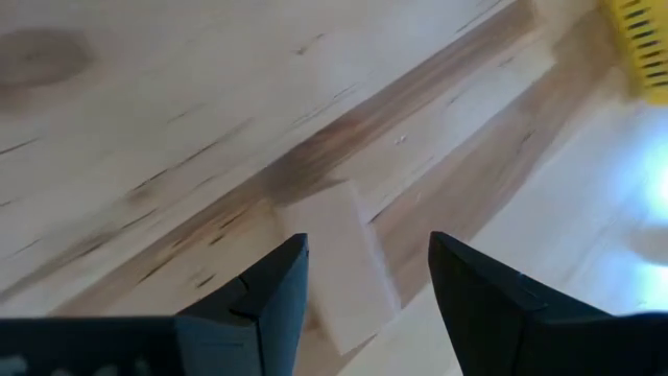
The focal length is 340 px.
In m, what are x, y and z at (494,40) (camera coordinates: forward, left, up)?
(0.184, -0.083, 0.081)

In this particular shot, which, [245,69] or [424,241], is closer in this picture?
[245,69]

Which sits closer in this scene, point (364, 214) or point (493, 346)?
point (493, 346)

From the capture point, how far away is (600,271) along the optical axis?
224 millimetres

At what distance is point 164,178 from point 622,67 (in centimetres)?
29.8

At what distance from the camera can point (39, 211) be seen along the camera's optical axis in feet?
0.33

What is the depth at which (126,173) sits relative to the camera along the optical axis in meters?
0.11

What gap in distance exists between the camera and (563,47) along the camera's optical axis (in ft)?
0.69

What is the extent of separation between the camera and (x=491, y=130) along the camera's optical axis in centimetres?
18.2

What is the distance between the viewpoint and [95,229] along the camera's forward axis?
107mm

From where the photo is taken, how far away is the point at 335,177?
0.14m

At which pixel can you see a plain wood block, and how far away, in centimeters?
(339, 260), 14.4 centimeters

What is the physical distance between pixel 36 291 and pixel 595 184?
28.8 centimetres

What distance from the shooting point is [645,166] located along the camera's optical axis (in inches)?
9.80

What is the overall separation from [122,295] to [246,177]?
0.06 m

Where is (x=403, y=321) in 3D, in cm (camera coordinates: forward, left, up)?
(15.7, -2.9, -6.1)
